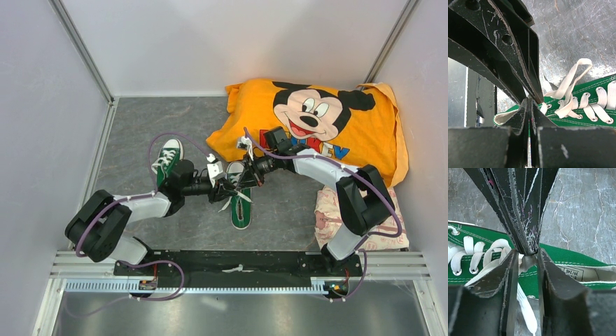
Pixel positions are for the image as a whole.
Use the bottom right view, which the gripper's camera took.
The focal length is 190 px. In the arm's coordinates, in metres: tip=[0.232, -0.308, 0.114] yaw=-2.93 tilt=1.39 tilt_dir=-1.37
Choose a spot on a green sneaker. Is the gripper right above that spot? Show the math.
Green sneaker: at (575, 262)
Where the gripper would land: (527, 253)
Error right in the picture ≈ 0.056 m
Error up in the picture ≈ 0.013 m (measured in the arm's xy plane; from this camera angle, the point appears below the landing spot)
Picture right, in the arm's axes = (cos(yaw), sin(yaw)) = (cos(-2.93), sin(-2.93)) = (-0.978, -0.210)
Picture up, in the arm's axes = (-sin(yaw), cos(yaw)) = (0.210, -0.978)
Move = error right × picture right + error up × picture up = 0.056 × (-0.978, -0.210) + 0.013 × (0.210, -0.978) = (-0.052, -0.024) m
Target = tip + move = (0.232, -0.308) + (-0.052, -0.024) = (0.180, -0.332) m
Distance to move = √((-0.052)² + (-0.024)²) = 0.057 m
Lined up (within 0.02 m)? 0.057 ≥ 0.02, so no
